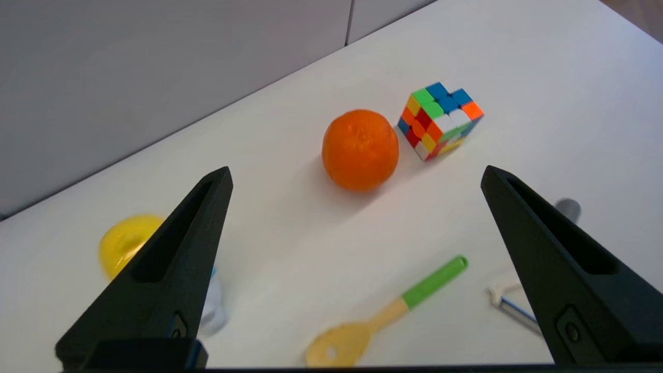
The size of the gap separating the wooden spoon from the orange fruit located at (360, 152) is 3.7 in.
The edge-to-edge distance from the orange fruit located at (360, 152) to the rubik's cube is 1.8 in.
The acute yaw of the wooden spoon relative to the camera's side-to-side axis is 28 deg.
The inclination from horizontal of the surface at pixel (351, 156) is 52 deg.
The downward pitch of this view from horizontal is 65 deg.
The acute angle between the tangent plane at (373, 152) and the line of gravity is 46 deg.
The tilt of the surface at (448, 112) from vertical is 89 deg.
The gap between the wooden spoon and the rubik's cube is 4.2 in.
